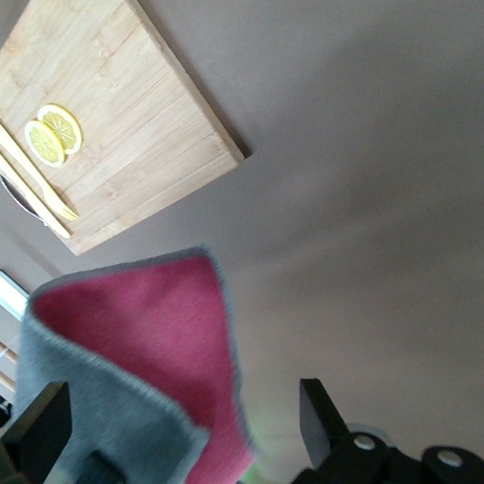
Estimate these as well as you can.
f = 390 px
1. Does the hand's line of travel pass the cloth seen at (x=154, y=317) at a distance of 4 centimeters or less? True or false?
true
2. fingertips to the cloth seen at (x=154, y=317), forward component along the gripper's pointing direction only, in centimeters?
10.4 centimeters
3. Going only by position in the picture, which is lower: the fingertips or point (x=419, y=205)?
the fingertips
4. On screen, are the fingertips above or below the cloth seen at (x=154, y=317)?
below
